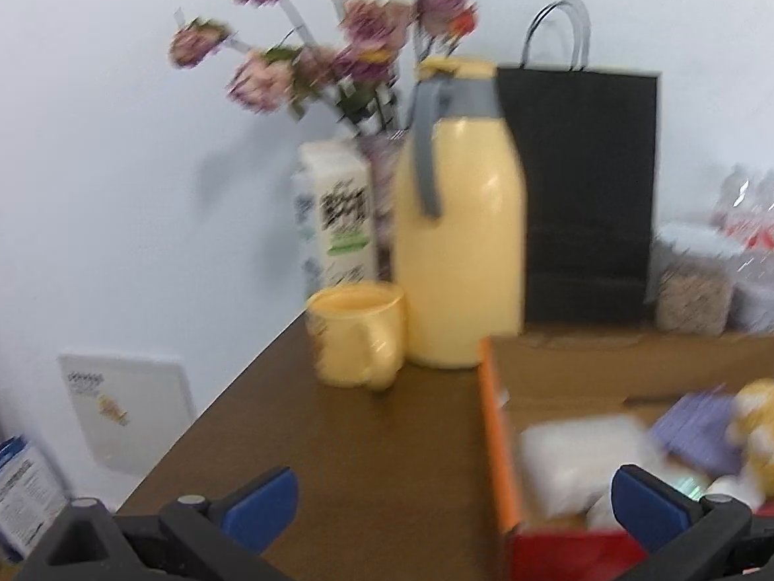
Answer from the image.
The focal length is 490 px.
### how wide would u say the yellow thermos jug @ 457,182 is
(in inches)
5.2

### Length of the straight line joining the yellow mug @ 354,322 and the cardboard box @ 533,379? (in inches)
6.7

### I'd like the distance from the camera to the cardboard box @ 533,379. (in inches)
16.7

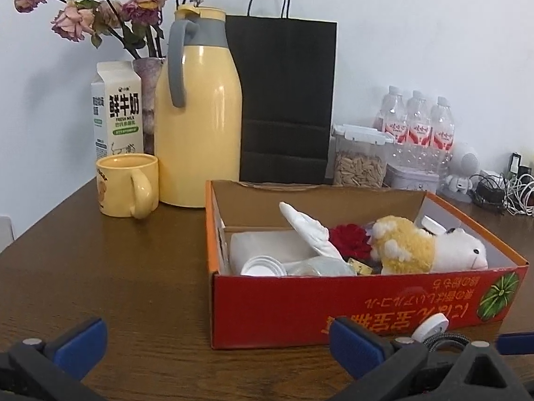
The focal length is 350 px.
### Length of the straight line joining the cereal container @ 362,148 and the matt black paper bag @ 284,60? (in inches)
8.5

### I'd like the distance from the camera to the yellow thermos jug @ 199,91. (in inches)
18.4

